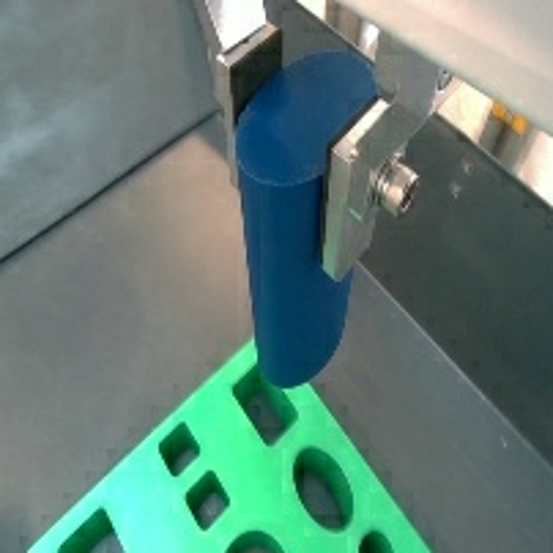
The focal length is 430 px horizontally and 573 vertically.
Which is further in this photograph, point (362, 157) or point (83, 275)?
point (83, 275)

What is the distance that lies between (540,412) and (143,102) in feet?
1.621

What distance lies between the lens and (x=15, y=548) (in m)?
0.342

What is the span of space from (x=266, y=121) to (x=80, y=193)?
44.3 centimetres

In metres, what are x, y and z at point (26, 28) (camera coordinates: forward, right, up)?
(0.410, -0.240, 0.178)

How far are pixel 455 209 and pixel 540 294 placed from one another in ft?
0.285

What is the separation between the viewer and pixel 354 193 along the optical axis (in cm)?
11.2

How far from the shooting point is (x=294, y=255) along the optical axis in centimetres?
13.4

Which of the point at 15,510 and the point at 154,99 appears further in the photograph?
the point at 154,99

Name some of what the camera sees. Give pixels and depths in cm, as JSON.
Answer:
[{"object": "block", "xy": [124, 507], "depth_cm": 31.6}]

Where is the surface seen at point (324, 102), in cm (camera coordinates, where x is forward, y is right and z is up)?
(13.0, 1.4, 3.9)

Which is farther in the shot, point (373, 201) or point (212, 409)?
point (212, 409)

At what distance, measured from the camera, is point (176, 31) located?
52.0 cm

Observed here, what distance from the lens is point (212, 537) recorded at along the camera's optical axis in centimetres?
30.9

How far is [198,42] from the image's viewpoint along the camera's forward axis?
54.5cm

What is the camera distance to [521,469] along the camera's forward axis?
39.3 cm

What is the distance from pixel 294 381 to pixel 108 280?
1.092ft

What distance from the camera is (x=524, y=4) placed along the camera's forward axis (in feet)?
0.205
